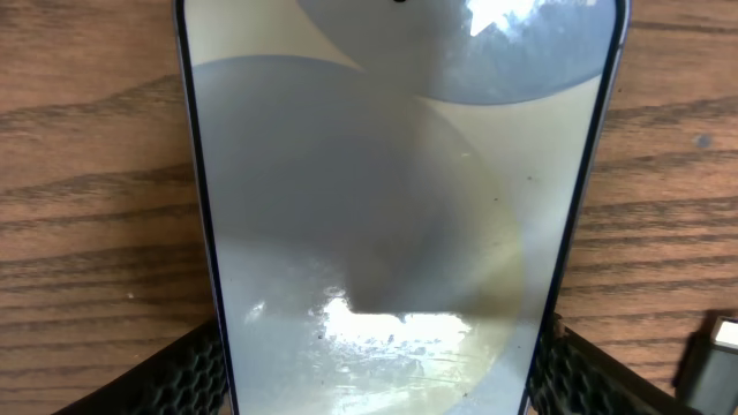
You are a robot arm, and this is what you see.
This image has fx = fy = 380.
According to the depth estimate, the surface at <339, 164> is 69 millimeters from the camera.
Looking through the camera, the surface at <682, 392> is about 99 millimeters away.
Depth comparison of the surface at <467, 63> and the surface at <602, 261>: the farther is the surface at <602, 261>.
